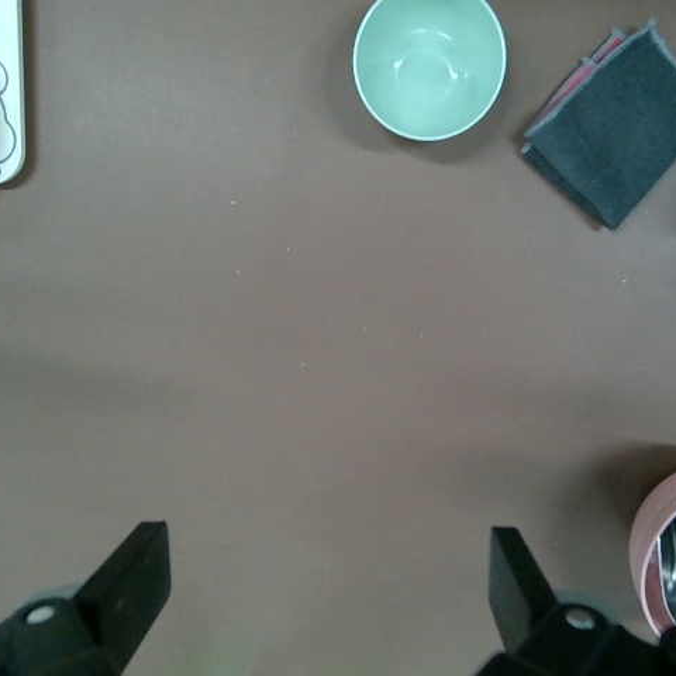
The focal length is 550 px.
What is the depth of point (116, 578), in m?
0.119
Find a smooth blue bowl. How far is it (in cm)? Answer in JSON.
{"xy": [430, 57], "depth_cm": 46.4}
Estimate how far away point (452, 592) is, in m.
0.582
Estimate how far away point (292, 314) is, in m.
0.524
